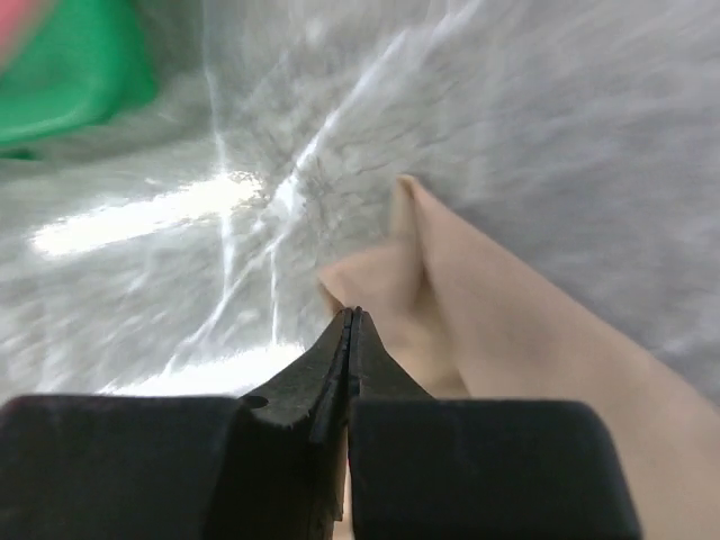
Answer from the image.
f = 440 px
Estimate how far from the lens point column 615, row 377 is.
Around 202 millimeters
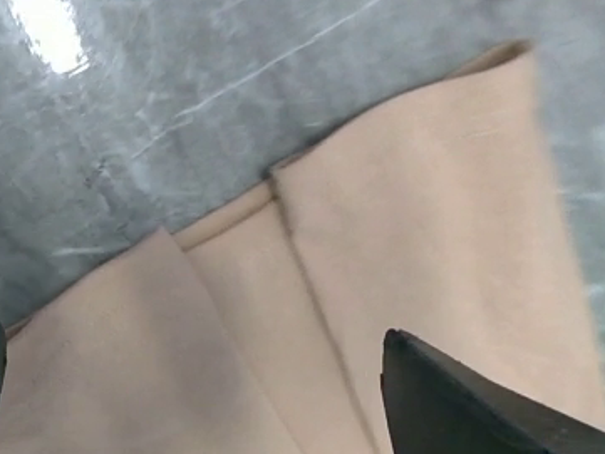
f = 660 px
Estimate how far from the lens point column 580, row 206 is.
Around 299 millimeters
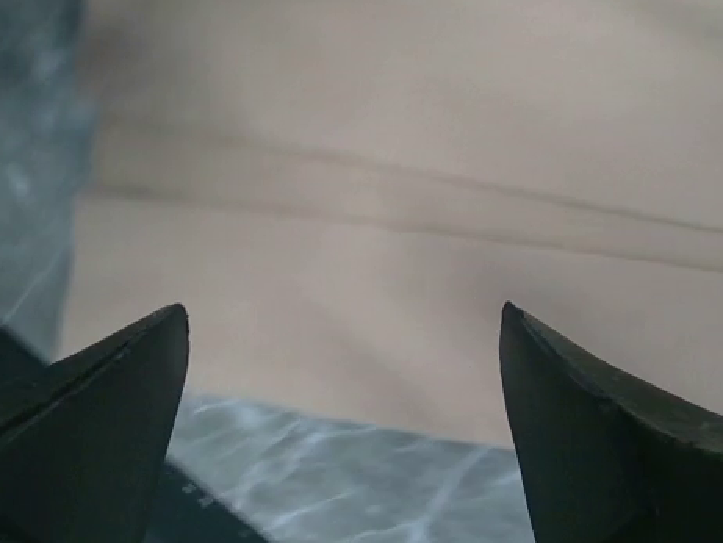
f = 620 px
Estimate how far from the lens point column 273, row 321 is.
Around 299 millimeters
